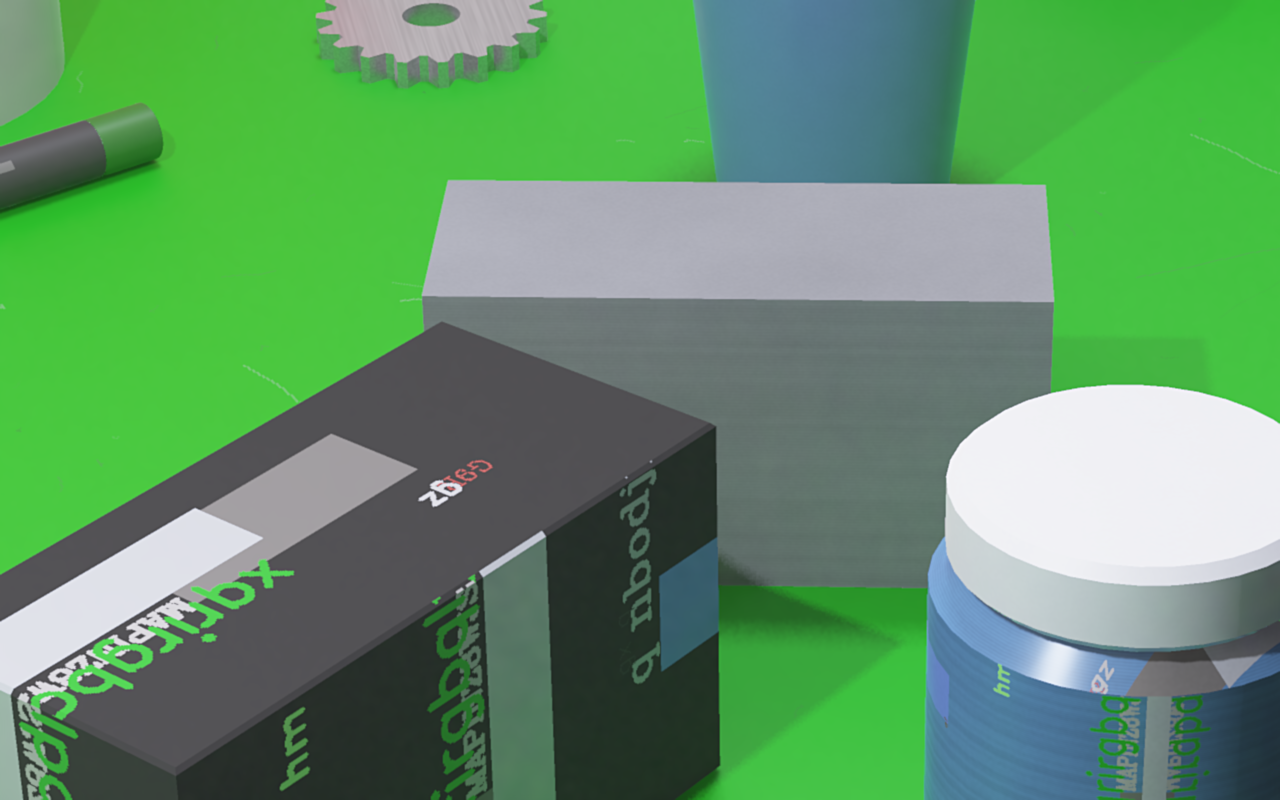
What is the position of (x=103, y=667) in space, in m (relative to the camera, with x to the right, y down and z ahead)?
(-0.085, 0.042, 0.615)

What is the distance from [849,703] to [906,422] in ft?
0.187

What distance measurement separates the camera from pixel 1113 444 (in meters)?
0.606

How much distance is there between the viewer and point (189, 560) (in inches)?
25.31

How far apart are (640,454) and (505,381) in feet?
0.118

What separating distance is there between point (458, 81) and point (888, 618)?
0.272 meters

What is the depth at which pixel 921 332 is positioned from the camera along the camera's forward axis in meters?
0.741

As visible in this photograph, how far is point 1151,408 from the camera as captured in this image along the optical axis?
61.6cm

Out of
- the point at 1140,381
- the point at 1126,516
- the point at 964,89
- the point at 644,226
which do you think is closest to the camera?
the point at 1126,516

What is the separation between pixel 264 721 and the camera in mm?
603

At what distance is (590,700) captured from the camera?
0.674 m

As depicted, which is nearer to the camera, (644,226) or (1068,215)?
(644,226)

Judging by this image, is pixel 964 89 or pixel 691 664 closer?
pixel 691 664

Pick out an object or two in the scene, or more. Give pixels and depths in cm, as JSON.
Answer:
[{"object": "block", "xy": [777, 339], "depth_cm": 74.3}]

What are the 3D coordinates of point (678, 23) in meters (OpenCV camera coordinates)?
(0.010, -0.098, 1.011)

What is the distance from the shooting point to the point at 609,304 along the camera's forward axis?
742mm

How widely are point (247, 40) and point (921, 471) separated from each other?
31.5 cm

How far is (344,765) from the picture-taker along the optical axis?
62.3 cm
